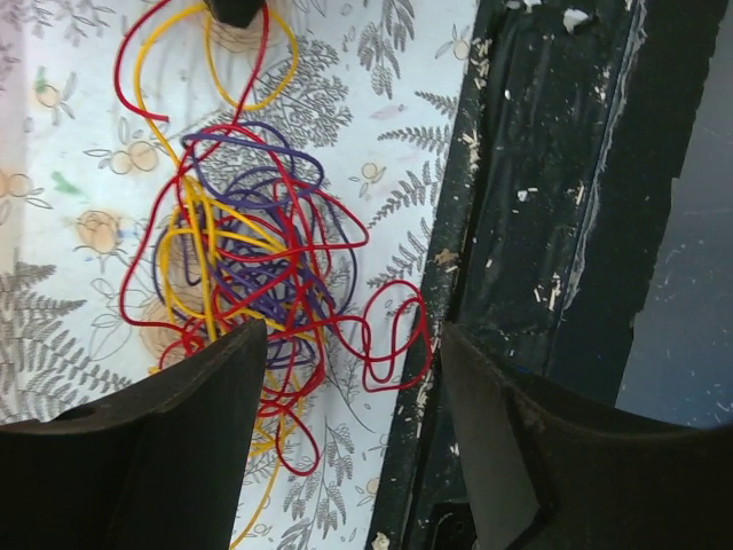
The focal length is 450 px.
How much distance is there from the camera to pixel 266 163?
0.207 metres

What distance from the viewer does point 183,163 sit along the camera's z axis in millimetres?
198

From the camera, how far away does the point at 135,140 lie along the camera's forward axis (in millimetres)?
193

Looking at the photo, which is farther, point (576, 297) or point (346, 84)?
point (576, 297)

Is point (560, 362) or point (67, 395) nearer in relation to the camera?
point (67, 395)

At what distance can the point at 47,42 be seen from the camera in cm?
17.9

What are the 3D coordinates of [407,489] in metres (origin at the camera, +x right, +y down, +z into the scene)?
(0.030, 0.128, 0.271)

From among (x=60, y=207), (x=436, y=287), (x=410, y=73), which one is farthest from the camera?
(x=436, y=287)

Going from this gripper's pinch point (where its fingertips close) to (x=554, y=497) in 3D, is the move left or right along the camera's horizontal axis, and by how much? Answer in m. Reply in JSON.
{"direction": "right", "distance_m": 0.030}

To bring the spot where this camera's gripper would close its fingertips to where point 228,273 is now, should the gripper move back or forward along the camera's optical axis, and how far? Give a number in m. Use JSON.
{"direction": "forward", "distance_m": 0.050}

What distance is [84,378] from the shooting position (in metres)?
0.209

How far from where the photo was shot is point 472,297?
9.81 inches

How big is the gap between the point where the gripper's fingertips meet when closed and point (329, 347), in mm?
85

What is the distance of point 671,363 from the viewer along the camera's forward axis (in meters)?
0.286

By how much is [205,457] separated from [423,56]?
19.7 cm

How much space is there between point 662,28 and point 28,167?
316 millimetres

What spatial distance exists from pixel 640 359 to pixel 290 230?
0.231 metres

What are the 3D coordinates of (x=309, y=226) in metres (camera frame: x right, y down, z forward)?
(-0.023, -0.025, 0.217)

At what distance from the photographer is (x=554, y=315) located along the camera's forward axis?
0.259 m

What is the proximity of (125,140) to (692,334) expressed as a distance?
34.1 centimetres

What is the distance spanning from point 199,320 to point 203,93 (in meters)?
0.101

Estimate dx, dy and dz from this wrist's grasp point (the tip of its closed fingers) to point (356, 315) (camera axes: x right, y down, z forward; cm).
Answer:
(0.1, 0.1, 8.2)

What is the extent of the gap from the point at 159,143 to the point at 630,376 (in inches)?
11.69

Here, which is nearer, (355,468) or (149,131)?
(149,131)

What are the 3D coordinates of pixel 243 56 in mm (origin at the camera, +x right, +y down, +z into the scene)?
(-50, -98, 196)

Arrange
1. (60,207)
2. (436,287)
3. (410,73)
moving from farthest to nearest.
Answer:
(436,287) → (410,73) → (60,207)

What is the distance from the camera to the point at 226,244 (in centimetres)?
20.1
